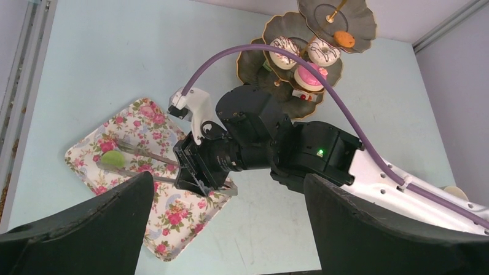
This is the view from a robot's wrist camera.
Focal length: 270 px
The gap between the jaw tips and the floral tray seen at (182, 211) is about 0.42 m.
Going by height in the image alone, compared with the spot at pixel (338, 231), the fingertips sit higher.
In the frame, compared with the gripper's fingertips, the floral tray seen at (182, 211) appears lower.
